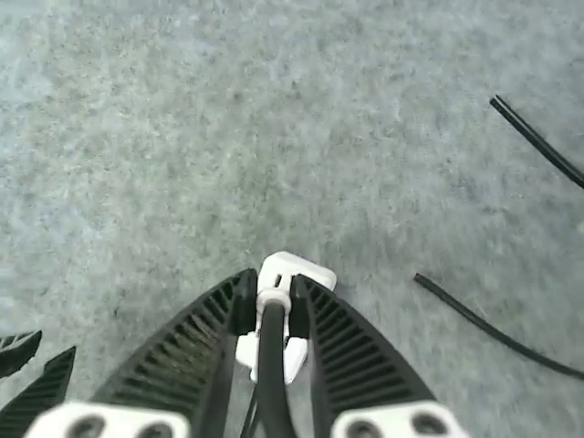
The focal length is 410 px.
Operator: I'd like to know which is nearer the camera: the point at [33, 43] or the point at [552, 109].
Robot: point at [552, 109]
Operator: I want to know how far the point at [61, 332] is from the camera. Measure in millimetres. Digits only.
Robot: 209
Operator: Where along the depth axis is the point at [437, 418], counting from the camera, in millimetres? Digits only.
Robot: 74
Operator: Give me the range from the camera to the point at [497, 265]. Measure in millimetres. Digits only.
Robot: 178
